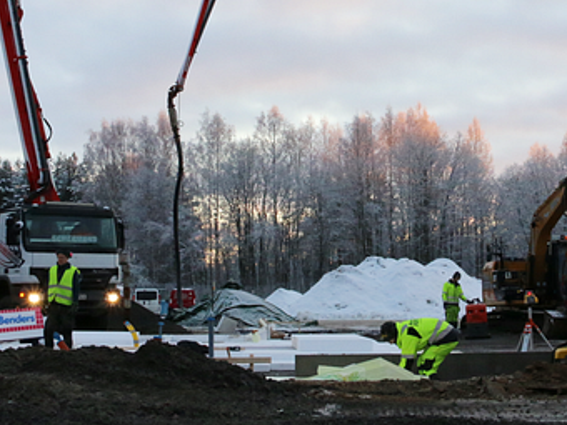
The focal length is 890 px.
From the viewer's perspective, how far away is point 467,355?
12.4 meters

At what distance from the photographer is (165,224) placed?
196ft

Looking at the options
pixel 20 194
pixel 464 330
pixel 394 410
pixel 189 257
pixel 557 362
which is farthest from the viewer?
pixel 20 194

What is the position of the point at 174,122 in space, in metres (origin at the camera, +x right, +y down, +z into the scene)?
(-2.89, -2.39, 23.51)

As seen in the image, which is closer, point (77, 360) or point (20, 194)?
point (77, 360)

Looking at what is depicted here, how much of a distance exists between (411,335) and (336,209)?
52.0 meters

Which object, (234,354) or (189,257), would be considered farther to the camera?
(189,257)

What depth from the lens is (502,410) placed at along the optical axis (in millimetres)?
9223

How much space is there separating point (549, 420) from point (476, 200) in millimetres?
56621

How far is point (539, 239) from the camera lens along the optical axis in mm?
23158

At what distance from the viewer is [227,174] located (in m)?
63.2

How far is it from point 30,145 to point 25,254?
334 cm

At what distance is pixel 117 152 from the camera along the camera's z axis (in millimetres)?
70376

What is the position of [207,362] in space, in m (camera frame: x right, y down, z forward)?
(-0.90, 1.78, 10.71)

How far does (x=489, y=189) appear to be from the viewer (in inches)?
2600

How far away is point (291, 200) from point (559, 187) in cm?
4231

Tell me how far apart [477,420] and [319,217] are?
58050 millimetres

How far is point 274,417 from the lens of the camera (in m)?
8.06

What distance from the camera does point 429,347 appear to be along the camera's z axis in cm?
1197

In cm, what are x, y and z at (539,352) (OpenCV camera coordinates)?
(354, 193, 1242)

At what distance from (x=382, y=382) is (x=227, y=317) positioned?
53.4 ft

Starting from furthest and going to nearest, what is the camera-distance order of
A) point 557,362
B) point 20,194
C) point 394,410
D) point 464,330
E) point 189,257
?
point 20,194 > point 189,257 > point 464,330 > point 557,362 > point 394,410

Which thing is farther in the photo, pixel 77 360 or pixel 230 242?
pixel 230 242
